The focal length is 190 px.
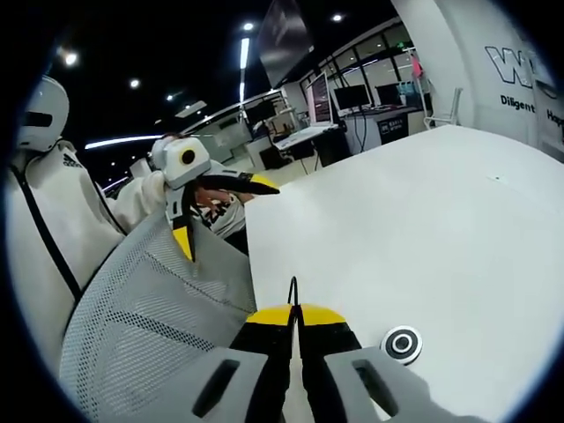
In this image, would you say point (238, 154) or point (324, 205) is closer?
point (324, 205)

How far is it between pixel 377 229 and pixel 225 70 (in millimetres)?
4446

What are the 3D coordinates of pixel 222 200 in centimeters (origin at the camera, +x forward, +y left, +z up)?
(31.5, 11.9, 2.9)

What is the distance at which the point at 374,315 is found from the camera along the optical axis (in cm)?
17.3

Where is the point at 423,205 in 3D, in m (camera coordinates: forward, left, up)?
(0.283, -0.248, 0.021)

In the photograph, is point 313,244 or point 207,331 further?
point 313,244

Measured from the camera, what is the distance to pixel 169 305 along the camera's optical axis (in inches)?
6.19

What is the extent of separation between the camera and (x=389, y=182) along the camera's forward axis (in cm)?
39.4

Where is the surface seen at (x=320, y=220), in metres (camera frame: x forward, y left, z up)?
(0.370, -0.061, -0.007)

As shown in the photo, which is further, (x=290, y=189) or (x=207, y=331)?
(x=290, y=189)

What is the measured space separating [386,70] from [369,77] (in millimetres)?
570

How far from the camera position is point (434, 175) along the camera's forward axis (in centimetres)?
34.5

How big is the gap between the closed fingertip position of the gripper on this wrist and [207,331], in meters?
0.132

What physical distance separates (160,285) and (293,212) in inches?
12.79

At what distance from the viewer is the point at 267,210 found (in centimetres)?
49.8

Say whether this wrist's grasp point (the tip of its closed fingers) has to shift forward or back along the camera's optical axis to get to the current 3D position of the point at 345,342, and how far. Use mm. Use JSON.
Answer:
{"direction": "back", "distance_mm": 65}

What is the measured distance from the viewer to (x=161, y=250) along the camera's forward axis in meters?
0.206

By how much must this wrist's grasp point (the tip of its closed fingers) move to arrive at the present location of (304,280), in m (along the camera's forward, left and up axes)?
(0.131, -0.017, -0.029)

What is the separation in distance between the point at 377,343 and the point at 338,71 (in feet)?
17.501

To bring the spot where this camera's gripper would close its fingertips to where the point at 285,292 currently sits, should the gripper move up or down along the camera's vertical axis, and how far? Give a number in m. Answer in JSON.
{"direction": "down", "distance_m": 0.044}

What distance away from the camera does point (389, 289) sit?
0.191 meters

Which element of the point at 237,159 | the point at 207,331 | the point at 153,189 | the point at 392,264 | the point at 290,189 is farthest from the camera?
the point at 237,159

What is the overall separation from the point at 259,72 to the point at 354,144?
3474 mm

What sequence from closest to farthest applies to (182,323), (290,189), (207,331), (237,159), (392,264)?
(182,323) → (207,331) → (392,264) → (290,189) → (237,159)

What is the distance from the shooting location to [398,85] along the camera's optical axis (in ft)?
5.952

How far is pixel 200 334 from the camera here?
6.33 inches

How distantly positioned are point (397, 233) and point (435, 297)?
13.0cm
